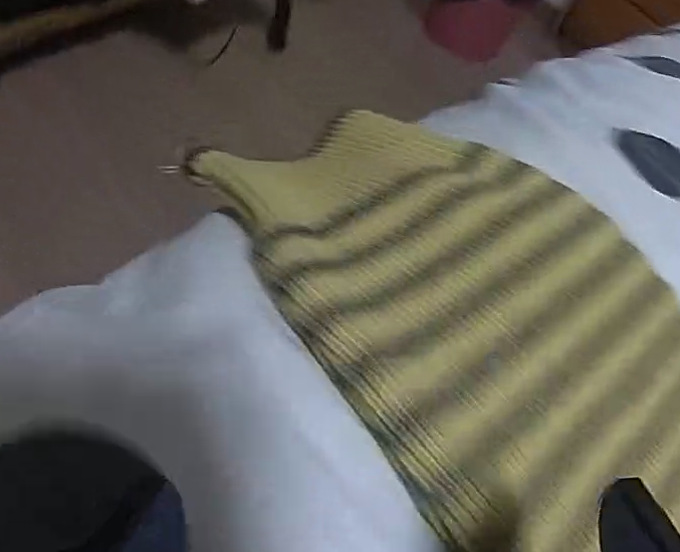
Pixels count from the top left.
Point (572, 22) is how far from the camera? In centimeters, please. approximately 139 cm
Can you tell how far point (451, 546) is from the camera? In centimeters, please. approximately 14 cm
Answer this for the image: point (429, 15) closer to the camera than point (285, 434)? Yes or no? no
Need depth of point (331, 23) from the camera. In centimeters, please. approximately 124 cm
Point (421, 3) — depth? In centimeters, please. approximately 140 cm
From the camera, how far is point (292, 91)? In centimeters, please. approximately 108 cm
